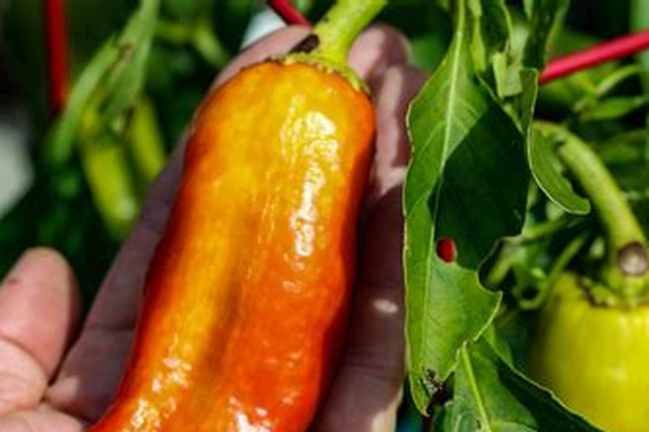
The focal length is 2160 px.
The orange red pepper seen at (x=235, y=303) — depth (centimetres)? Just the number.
47.3
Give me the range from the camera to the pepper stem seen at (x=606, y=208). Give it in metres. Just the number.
0.472
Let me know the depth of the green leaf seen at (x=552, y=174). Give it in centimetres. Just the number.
43.0
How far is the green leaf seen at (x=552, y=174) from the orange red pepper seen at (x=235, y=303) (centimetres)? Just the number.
8.1
